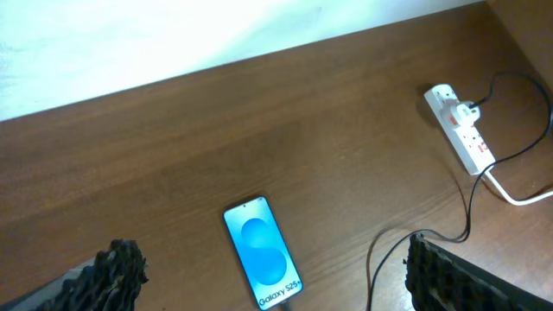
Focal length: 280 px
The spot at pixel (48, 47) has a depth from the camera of 33.7 centimeters.
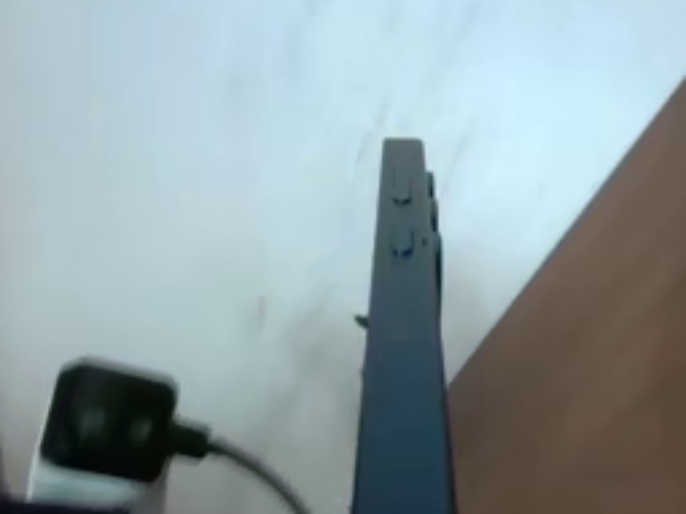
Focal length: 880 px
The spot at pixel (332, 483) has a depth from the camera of 90.2 centimeters.
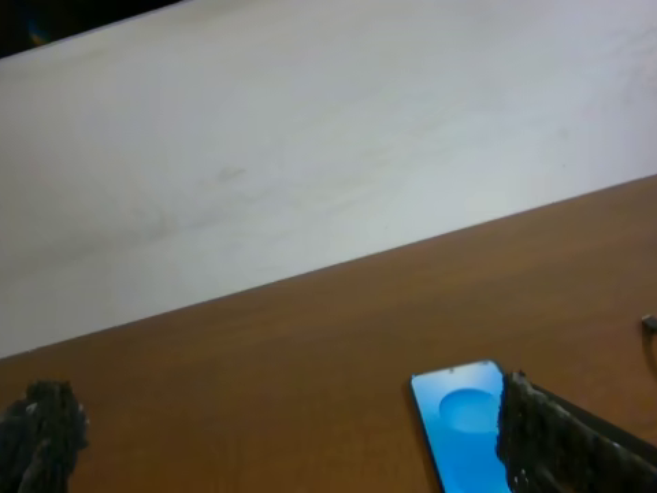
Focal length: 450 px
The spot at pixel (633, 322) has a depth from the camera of 40.8 centimeters.
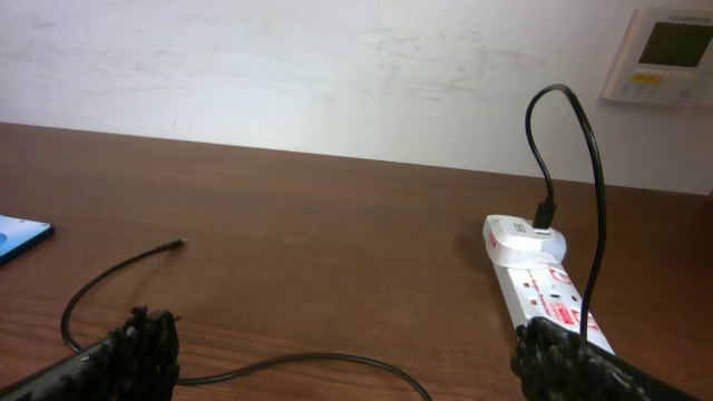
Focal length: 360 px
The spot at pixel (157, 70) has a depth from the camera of 58.6 centimeters.
